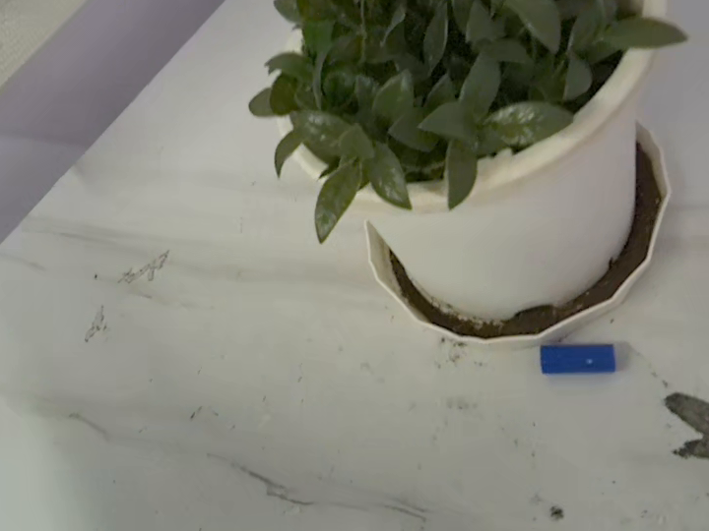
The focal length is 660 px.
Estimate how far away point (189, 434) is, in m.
0.42
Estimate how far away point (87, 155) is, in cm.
62.7
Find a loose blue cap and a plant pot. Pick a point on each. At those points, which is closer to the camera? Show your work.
Loose blue cap: at (577, 359), depth ≈ 32.5 cm
Plant pot: at (515, 234), depth ≈ 28.5 cm
Compare the depths: 28.5 < 32.5
Closer to the camera: plant pot
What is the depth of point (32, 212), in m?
0.62
